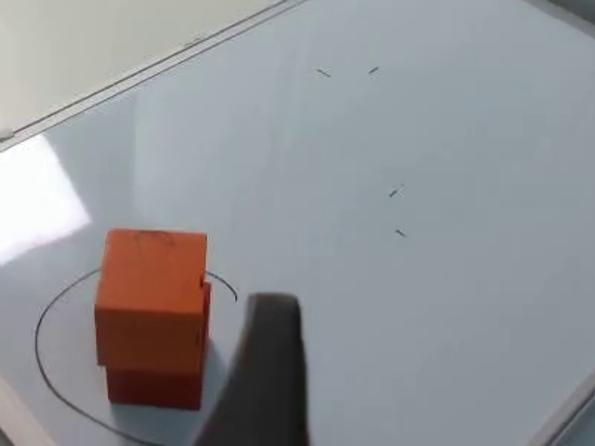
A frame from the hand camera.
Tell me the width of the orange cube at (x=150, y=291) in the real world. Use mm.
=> Around 52 millimetres, I'd say.
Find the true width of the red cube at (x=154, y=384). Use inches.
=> The red cube at (x=154, y=384): about 2.0 inches.
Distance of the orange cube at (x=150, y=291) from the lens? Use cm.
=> About 41.9 centimetres.
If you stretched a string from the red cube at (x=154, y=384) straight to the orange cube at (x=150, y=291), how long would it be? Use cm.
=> Approximately 7.4 centimetres.
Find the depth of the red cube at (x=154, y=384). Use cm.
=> Around 46.7 centimetres.
